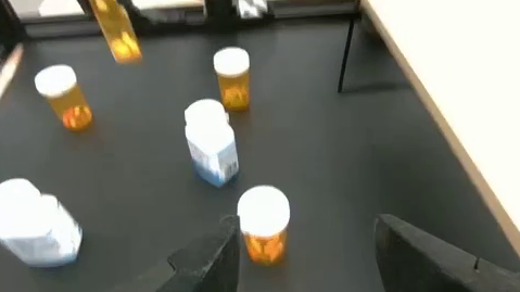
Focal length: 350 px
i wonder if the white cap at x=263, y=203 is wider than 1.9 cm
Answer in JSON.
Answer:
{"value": true}
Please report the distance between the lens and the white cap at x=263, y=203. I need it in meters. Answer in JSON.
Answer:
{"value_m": 0.305}
